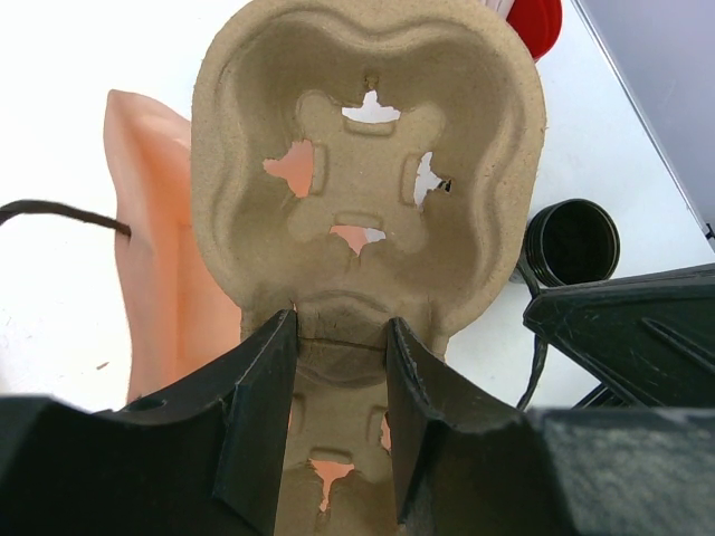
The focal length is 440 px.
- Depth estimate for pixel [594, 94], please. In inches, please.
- 22.5 in
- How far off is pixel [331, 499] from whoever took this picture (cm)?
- 17.7 cm
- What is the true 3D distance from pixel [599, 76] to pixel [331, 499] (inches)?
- 24.7 in
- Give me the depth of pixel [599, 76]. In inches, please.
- 22.7 in
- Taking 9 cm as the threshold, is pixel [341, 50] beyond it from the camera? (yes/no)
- Yes
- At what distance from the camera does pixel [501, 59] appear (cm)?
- 12.4 cm
